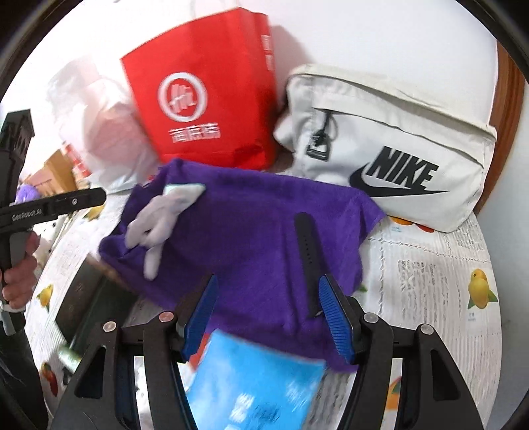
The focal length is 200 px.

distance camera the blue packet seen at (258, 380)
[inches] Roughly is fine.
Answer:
4 in
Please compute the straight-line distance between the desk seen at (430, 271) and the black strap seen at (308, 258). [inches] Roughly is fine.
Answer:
7 in
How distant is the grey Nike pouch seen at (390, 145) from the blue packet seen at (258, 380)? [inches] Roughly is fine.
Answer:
10 in
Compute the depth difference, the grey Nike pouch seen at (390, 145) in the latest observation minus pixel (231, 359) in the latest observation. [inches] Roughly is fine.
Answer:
3 in
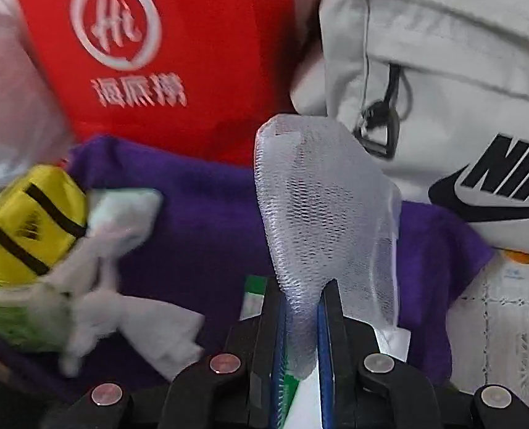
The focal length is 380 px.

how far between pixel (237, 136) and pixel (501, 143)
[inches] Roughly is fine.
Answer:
8 in
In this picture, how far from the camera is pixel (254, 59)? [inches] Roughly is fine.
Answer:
10 in
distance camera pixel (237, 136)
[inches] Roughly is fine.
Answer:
12 in
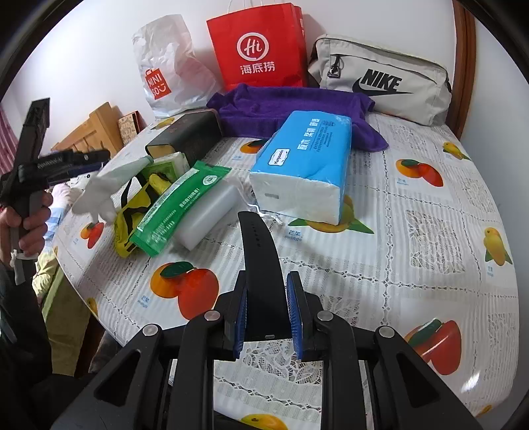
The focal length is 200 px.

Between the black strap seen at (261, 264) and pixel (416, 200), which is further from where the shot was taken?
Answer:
Pixel (416, 200)
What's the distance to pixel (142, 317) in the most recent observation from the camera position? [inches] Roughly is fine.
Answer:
6 in
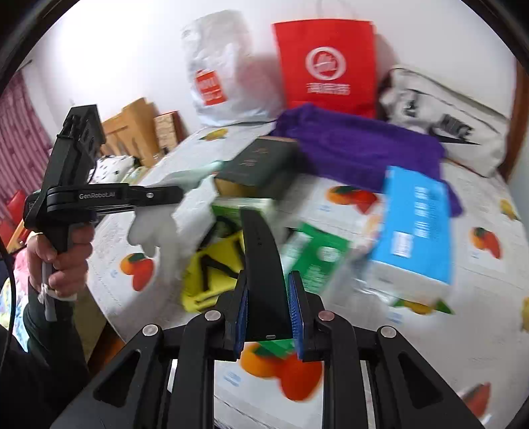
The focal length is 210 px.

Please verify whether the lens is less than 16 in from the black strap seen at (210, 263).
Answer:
Yep
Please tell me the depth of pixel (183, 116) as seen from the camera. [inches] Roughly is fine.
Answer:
31 in
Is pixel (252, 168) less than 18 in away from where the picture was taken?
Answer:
Yep
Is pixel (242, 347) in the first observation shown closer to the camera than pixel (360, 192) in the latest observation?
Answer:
Yep
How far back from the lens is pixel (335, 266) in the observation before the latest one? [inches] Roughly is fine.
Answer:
7 in
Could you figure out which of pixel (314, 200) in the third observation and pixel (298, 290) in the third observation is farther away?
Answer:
Pixel (314, 200) in the third observation
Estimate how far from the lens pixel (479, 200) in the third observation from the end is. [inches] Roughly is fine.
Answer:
9 in
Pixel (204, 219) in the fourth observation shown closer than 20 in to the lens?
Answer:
Yep
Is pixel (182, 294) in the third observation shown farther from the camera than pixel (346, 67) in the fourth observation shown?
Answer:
Nope
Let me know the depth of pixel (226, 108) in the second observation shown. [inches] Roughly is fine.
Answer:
12 in
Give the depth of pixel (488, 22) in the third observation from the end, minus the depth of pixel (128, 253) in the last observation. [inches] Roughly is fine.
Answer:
-4 in
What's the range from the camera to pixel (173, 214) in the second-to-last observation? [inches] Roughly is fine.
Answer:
7 in
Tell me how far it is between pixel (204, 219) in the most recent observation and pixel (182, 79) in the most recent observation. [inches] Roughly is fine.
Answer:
28 in
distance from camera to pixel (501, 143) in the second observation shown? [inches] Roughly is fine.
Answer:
8 in
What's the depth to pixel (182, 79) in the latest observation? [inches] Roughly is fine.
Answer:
26 in
